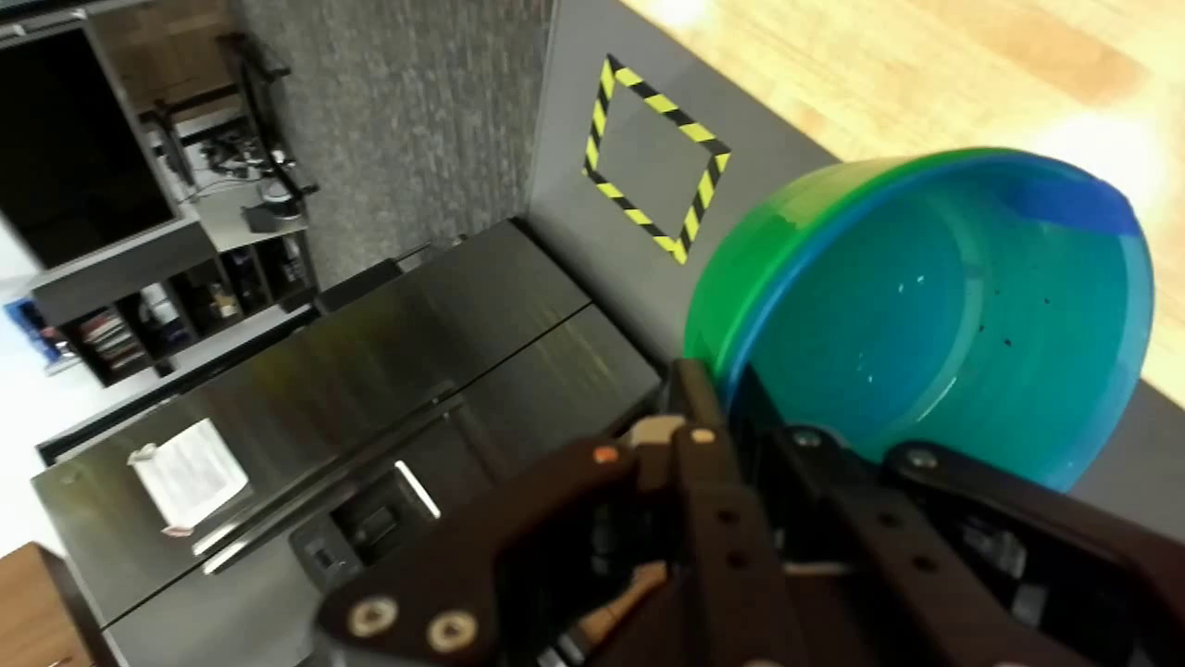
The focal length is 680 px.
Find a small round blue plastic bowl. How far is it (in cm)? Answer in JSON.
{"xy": [921, 315], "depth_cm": 21.7}
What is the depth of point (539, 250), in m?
2.63
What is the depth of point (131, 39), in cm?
358.7
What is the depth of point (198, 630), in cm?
169.0
